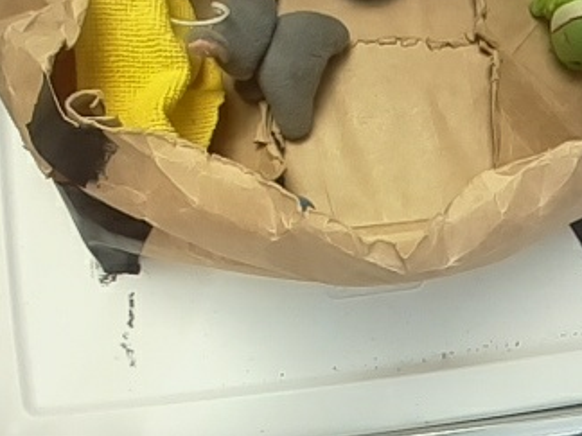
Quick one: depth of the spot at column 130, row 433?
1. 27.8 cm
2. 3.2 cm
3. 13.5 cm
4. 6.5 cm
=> 1
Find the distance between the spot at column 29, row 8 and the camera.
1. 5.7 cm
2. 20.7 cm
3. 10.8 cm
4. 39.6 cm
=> 2
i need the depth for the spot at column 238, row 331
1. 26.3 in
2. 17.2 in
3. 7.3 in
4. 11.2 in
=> 4
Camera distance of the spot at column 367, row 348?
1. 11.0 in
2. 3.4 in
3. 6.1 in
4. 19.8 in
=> 1
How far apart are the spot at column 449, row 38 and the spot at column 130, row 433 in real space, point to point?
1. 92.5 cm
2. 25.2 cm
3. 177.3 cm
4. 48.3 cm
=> 2
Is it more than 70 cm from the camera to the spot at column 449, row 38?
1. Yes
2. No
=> 2
